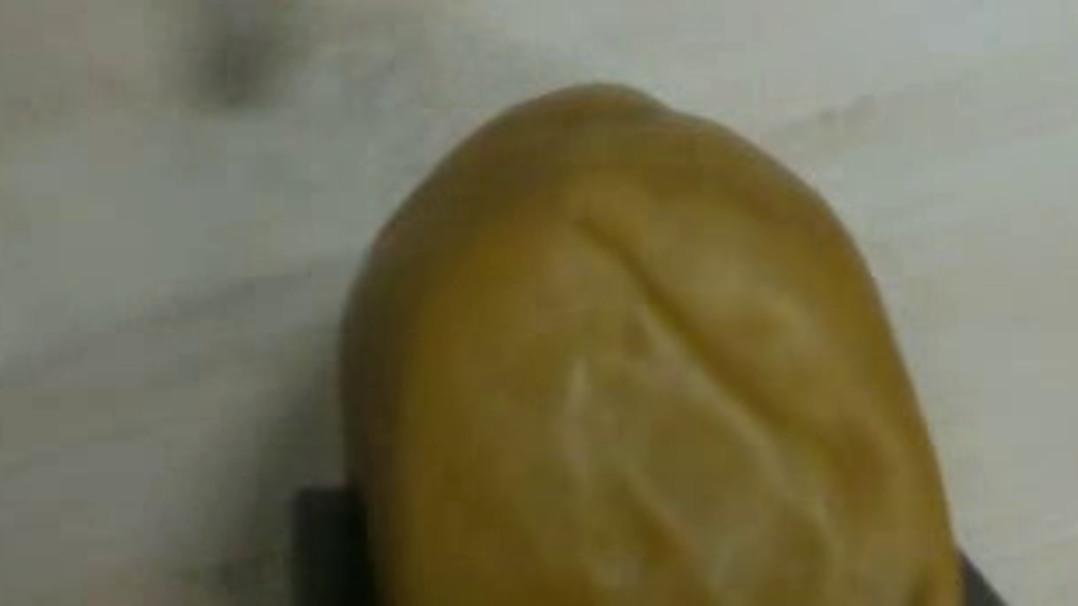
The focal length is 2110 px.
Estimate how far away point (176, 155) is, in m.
0.213
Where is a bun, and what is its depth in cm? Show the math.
Position in the image: (649, 499)
Endpoints: (383, 597), (935, 456)
Size in the image = sqrt((935 - 383)^2 + (597 - 456)^2) = 570 px
Actual size ≈ 3.9 cm
Distance from the camera = focal length * actual size / size in the image = 2110 * 3.9 / 570 = 14.4 cm
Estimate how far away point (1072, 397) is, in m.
0.210
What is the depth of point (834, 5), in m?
0.215
